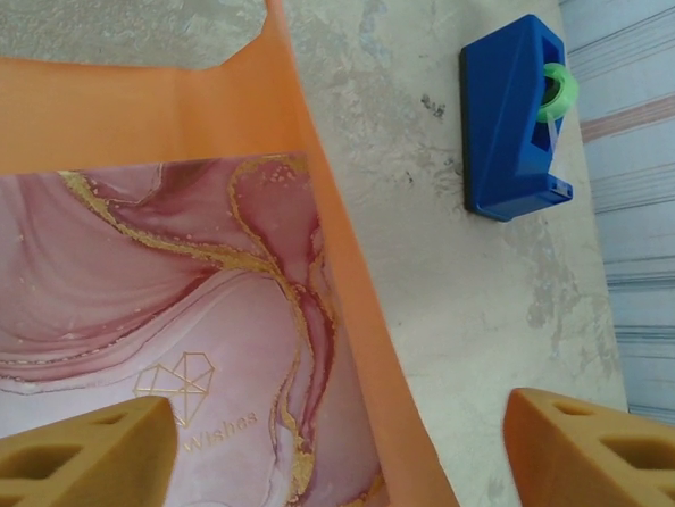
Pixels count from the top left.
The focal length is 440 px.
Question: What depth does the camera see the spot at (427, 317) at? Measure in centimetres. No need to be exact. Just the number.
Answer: 32

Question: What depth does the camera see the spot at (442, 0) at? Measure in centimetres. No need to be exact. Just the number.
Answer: 39

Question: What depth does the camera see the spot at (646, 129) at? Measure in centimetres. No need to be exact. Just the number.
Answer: 58

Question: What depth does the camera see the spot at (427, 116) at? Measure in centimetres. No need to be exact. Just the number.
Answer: 35

